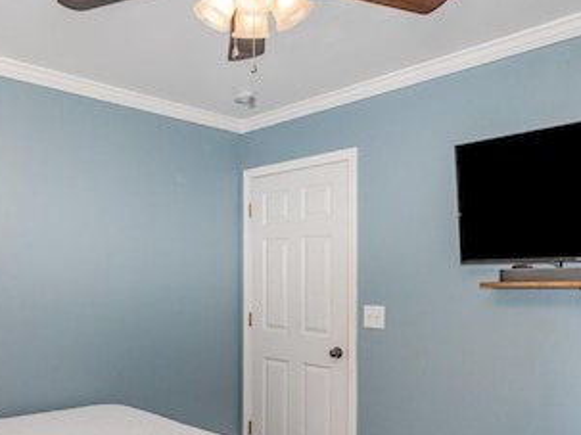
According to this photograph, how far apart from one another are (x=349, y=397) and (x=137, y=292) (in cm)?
140

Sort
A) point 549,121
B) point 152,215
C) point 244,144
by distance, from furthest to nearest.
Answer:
point 244,144
point 152,215
point 549,121

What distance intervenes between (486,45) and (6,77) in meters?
2.34

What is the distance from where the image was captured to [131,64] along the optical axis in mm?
2927

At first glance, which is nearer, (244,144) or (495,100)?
(495,100)

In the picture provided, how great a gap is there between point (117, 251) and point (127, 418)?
1043mm

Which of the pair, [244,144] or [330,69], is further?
[244,144]

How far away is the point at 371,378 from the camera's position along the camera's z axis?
3.21m

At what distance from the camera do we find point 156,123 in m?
3.52

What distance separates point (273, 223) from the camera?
378 cm

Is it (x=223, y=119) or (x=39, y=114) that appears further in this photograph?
(x=223, y=119)

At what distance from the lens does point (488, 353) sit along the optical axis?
9.31 ft

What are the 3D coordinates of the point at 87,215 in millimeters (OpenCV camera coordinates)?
(-1157, -15, 3071)

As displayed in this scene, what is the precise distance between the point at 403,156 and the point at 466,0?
89 centimetres

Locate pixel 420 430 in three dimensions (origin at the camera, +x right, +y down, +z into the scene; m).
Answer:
(0.67, 1.12, 3.00)

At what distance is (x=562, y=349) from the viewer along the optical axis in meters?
2.63

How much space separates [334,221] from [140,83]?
138 centimetres

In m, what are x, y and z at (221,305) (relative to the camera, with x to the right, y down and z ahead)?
(-0.48, 0.60, 3.75)

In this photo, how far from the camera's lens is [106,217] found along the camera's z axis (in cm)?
317

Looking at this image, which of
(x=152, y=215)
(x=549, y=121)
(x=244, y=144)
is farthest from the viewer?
(x=244, y=144)

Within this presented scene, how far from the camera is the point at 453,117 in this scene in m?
3.08

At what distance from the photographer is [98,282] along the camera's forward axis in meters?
3.07

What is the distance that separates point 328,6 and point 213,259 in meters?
1.82
